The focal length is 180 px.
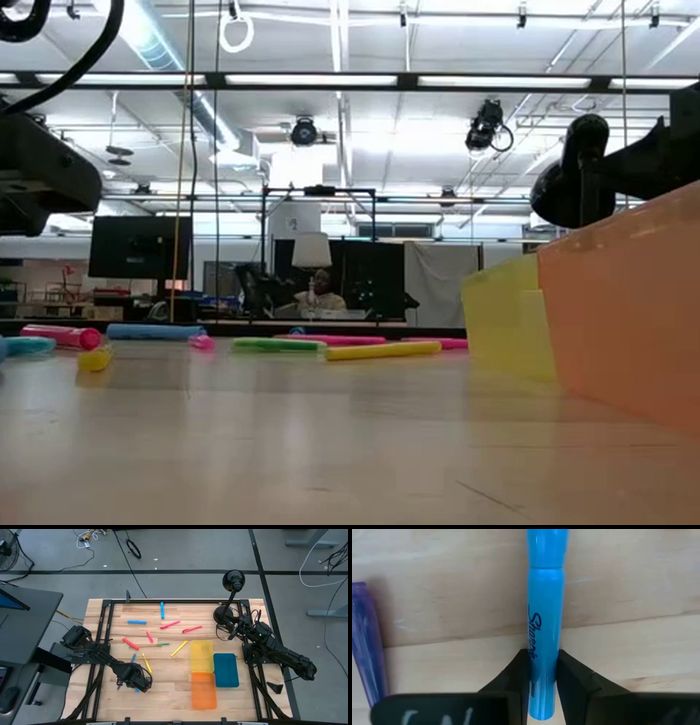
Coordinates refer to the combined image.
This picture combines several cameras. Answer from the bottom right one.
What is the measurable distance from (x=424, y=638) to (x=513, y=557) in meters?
0.065

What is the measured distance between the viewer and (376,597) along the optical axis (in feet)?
0.276

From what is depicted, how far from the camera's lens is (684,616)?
9.9 centimetres

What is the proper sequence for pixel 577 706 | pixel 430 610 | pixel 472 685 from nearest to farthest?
pixel 577 706, pixel 430 610, pixel 472 685

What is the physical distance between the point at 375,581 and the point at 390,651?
4.0cm

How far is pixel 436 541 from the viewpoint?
0.075m

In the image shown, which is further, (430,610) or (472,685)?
(472,685)

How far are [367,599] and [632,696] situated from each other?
0.368ft

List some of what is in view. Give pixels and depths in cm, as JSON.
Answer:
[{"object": "purple marker", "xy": [365, 638], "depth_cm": 8.9}, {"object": "light blue marker", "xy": [546, 611], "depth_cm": 7.5}]

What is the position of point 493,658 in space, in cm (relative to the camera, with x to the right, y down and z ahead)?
(-2.1, 1.8, 10.5)

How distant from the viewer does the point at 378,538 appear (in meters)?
0.073

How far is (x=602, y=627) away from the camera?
9.9 cm

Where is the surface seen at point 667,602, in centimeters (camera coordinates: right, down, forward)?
(7.6, -1.4, 9.4)

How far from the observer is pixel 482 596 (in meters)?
0.087

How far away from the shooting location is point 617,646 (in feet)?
0.348

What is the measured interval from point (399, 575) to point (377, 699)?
0.081 metres

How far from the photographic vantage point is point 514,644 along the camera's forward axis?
102mm

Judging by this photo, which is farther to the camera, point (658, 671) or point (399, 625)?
point (658, 671)
